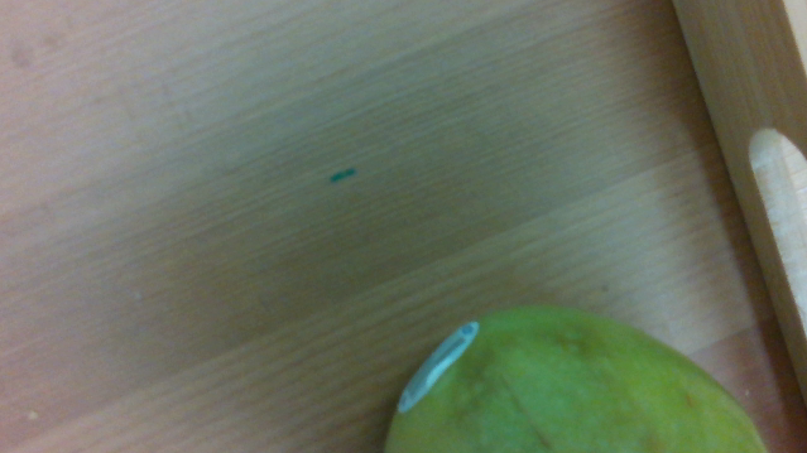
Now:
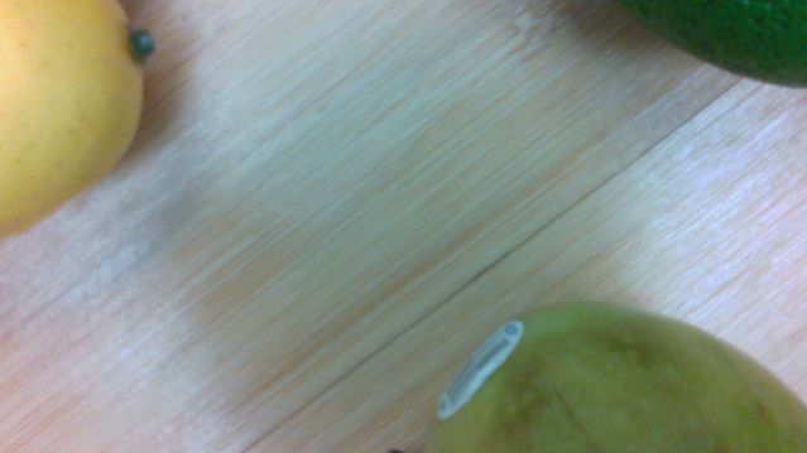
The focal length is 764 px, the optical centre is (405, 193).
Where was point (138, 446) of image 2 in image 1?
out of view
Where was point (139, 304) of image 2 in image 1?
out of view
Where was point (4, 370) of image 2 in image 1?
out of view
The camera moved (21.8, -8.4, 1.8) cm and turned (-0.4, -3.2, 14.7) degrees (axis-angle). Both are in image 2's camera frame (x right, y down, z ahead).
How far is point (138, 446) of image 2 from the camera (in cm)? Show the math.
In image 1: out of view, so can't triangulate
Depth ≈ 15.4 cm
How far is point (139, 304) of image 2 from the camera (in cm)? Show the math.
In image 1: out of view, so can't triangulate
Depth ≈ 15.1 cm
